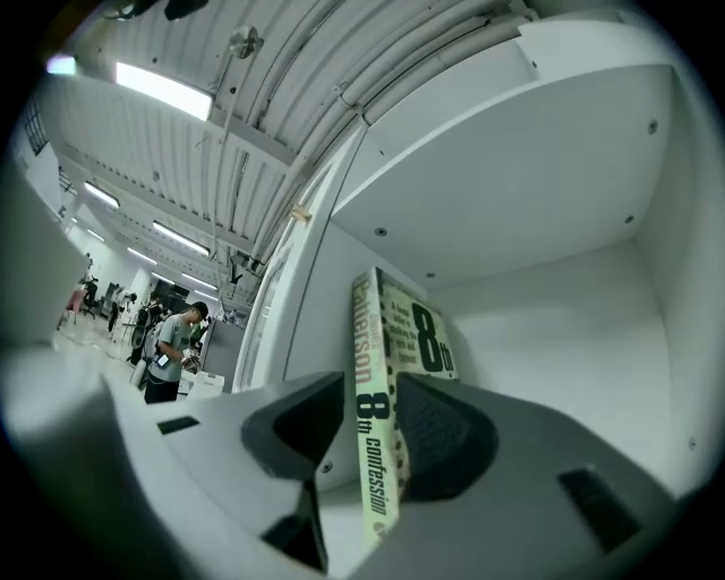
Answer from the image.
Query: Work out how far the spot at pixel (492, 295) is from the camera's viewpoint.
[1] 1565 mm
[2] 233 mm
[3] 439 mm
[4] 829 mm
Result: 2
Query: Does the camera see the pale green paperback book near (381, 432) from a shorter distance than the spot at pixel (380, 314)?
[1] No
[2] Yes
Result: 2
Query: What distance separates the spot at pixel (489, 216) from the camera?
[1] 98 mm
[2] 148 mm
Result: 2
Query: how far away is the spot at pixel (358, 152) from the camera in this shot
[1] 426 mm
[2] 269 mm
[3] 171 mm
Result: 2
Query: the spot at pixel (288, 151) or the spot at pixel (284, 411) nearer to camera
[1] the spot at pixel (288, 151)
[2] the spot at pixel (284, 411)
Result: 2
